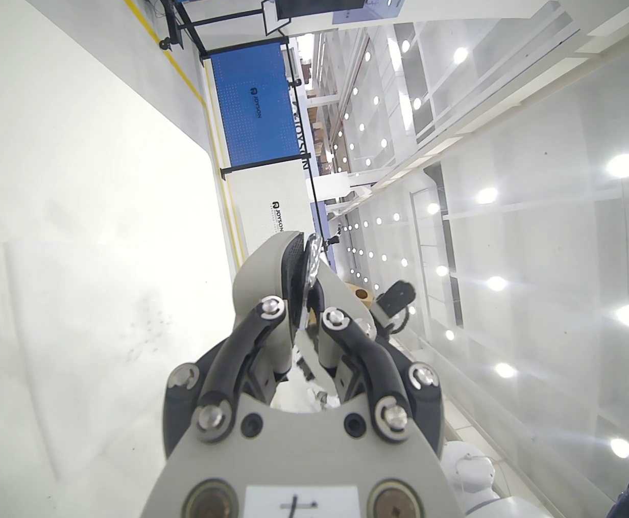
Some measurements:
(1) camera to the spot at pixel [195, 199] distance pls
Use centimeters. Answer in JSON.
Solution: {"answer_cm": 52.8}
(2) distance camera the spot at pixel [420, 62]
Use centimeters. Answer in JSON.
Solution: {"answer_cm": 758.6}
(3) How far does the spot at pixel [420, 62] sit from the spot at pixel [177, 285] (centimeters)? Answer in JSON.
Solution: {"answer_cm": 1029.6}
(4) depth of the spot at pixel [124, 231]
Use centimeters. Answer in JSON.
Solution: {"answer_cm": 29.4}
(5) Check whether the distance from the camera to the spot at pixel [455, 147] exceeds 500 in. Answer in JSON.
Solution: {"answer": false}
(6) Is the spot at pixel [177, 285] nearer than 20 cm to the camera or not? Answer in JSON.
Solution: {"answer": false}
